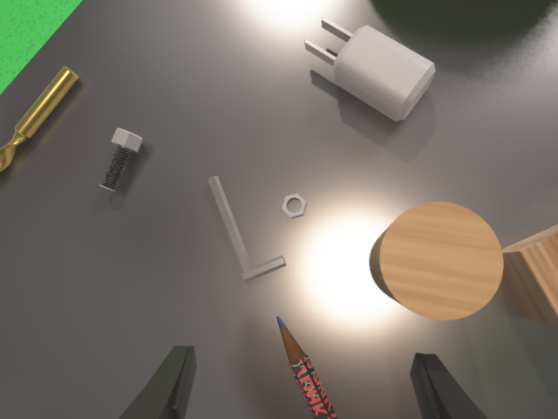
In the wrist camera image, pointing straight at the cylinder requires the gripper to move up.
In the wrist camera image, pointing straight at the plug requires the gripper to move up.
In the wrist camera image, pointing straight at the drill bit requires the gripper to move up.
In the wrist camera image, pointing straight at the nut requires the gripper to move up.
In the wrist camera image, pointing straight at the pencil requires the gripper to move down.
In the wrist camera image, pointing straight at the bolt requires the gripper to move up.
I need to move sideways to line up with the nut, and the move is 0.6 centimeters left.
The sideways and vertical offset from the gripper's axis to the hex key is 2.9 centimeters left and 0.8 centimeters up.
